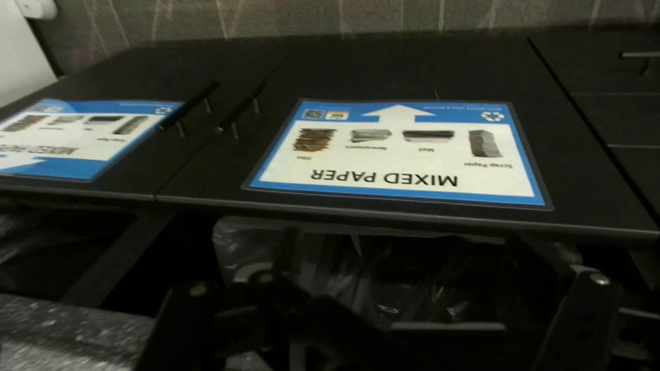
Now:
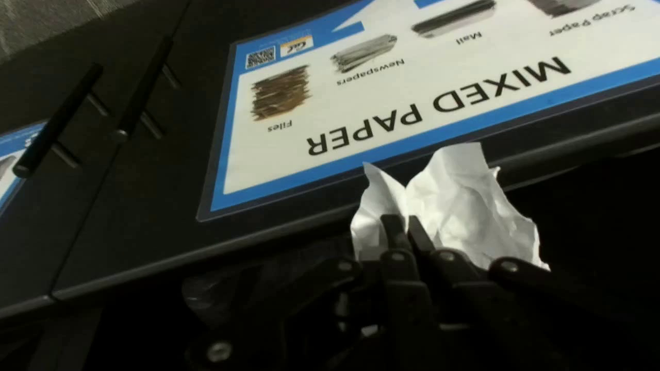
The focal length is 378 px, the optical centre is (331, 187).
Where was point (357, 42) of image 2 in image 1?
[370, 127]
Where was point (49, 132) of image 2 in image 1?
[179, 113]
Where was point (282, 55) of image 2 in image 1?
[326, 118]
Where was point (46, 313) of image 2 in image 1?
[147, 204]
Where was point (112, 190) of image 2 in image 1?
[200, 157]
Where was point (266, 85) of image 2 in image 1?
[308, 132]
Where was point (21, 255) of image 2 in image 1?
[142, 172]
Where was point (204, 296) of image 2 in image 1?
[226, 235]
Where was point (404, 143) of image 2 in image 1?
[358, 189]
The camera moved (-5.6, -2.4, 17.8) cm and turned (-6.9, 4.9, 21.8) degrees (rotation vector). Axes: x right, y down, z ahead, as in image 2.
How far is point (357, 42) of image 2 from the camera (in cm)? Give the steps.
In image 1: (370, 127)
Lens distortion: small
Without the rotation = (370, 127) rotated by (6.9, -4.9, -21.8) degrees = (305, 76)
Parallax in x = 305 - 357 = -52 px
Pixels from centre = 305 - 331 = -26 px
Depth = (focal length * move right - pixels from centre * move ahead) / parallax = (378 * (-5.6) - (-26) * 17.8) / (-52) = (-2116.8 - (-462.8)) / (-52) = -1654 / (-52) = 31.8 cm
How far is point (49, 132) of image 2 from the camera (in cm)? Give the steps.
In image 1: (179, 113)
Lens distortion: small
Without the rotation = (179, 113) rotated by (6.9, -4.9, -21.8) degrees = (110, 134)
Parallax in x = 110 - 49 = 61 px
Pixels from centre = 110 - 331 = -221 px
Depth = (focal length * move right - pixels from centre * move ahead) / parallax = (378 * (-5.6) - (-221) * 17.8) / 61 = (-2116.8 - (-3933.8)) / 61 = 1817 / 61 = 29.8 cm
